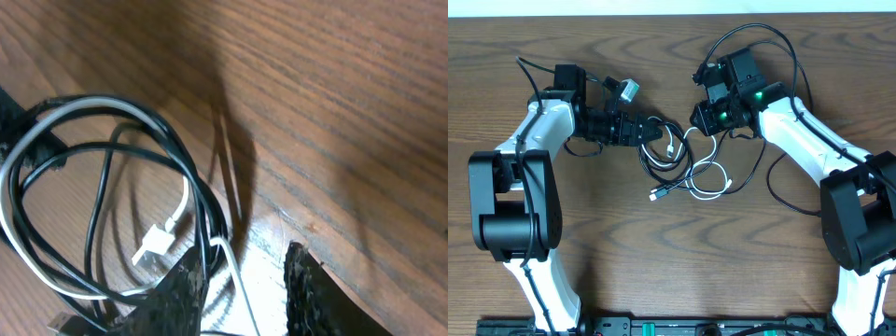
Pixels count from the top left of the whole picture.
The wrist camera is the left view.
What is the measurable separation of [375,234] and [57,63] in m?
0.254

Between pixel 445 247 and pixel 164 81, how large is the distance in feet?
0.595

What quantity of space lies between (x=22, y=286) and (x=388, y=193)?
10.68 inches

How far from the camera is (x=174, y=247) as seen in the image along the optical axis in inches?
7.53

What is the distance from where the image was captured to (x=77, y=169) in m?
0.227

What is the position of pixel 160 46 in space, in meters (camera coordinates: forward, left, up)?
(0.203, 0.042, 0.081)

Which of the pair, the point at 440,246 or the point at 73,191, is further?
the point at 73,191

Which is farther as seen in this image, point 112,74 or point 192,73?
point 112,74

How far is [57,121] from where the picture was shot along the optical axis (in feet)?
0.484

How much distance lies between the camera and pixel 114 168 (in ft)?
0.699

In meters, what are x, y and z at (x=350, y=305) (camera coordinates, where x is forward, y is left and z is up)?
(0.058, -0.025, -0.027)

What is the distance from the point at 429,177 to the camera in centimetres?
13.8

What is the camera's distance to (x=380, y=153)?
147 millimetres

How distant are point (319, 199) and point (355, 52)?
0.258ft

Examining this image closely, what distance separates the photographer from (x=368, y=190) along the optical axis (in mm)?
148

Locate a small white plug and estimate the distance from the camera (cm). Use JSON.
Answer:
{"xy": [156, 240], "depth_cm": 19.2}

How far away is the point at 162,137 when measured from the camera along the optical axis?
0.154 m

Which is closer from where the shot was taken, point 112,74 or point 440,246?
point 440,246
